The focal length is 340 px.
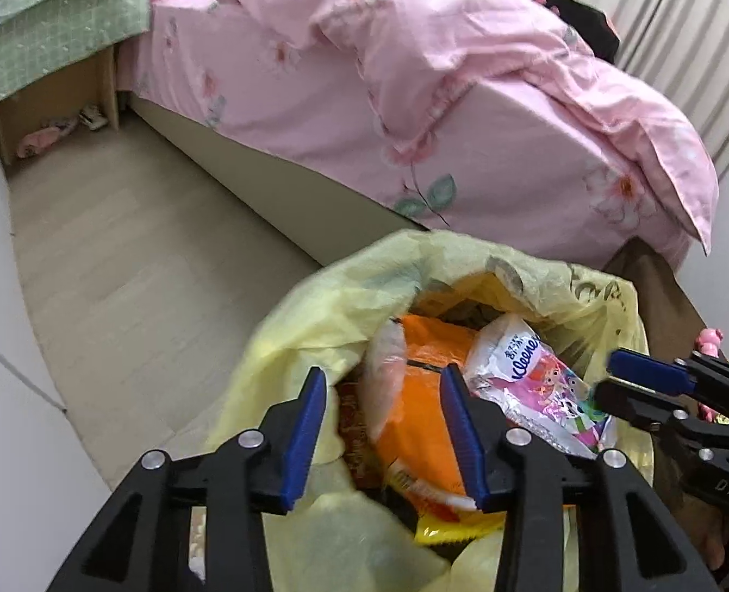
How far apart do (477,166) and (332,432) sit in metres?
0.42

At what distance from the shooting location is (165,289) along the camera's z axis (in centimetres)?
69.0

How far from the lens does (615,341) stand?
0.18 m

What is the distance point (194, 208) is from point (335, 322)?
2.877 feet

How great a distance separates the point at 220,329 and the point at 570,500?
0.71 meters

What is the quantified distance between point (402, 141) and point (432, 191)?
96 millimetres

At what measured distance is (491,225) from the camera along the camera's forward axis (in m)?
0.47

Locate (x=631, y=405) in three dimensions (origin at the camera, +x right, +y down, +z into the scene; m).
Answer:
(0.123, 0.052, 0.113)

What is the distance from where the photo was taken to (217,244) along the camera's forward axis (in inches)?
31.36

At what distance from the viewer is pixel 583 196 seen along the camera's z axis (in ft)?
1.17

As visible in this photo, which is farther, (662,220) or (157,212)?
(157,212)

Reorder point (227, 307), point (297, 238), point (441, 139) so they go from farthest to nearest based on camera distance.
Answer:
point (297, 238)
point (227, 307)
point (441, 139)

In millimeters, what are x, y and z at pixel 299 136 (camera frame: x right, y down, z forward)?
(-128, -309, 591)

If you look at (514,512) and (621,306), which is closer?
(514,512)

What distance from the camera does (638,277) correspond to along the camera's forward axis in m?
0.27

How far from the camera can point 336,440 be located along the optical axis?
0.14 meters

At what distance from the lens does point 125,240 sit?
73.4cm

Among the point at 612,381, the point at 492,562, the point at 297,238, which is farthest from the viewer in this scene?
the point at 297,238

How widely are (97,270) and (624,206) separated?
3.558ft

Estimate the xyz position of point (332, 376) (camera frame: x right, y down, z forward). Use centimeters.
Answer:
(-1.5, 3.6, 14.8)

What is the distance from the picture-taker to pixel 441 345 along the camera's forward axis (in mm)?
189

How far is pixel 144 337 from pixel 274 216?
42.9cm

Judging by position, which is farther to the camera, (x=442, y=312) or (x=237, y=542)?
(x=442, y=312)
